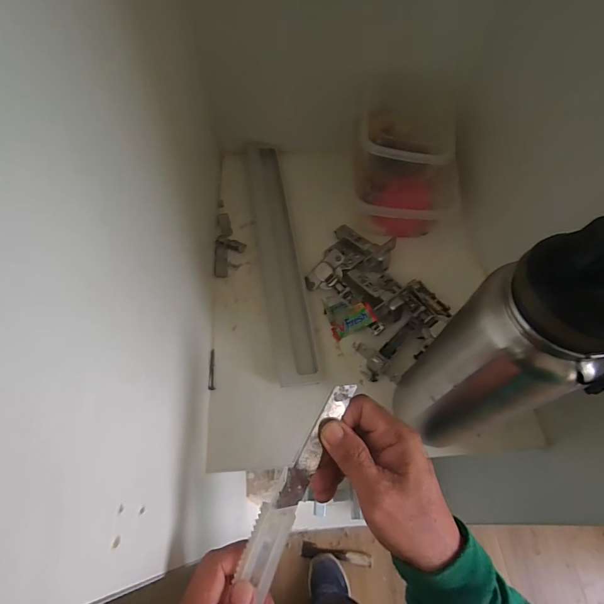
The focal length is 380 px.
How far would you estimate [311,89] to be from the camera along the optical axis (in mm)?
562

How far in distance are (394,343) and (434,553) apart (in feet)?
0.734

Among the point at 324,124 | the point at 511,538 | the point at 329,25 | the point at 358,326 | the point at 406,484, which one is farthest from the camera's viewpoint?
the point at 511,538

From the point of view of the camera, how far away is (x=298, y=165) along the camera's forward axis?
59.9 cm

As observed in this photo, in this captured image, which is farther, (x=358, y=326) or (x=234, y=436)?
(x=358, y=326)

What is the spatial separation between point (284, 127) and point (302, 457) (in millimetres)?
500

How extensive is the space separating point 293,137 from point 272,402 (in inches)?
16.23

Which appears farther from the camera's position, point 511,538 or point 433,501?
point 511,538

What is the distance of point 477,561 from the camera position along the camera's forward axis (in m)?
0.244

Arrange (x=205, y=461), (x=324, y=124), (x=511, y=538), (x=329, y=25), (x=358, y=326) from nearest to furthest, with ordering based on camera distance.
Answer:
(x=205, y=461)
(x=358, y=326)
(x=329, y=25)
(x=324, y=124)
(x=511, y=538)

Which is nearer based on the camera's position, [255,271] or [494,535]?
[255,271]

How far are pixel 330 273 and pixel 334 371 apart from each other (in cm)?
12.2

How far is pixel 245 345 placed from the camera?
46.0cm

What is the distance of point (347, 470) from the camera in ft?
0.849

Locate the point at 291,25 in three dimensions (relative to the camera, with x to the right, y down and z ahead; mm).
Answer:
(-14, -369, 508)

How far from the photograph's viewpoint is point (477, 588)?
0.784 feet

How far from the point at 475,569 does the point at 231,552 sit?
0.158 meters

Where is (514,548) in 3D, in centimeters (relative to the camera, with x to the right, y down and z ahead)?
(63.7, 74.1, 114.2)

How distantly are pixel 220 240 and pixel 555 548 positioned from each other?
1317 millimetres

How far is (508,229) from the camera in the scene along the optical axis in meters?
0.478

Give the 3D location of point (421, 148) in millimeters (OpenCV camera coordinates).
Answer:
(143, -183, 455)

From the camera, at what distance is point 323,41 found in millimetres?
520

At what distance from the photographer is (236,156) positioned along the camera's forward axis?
0.603m
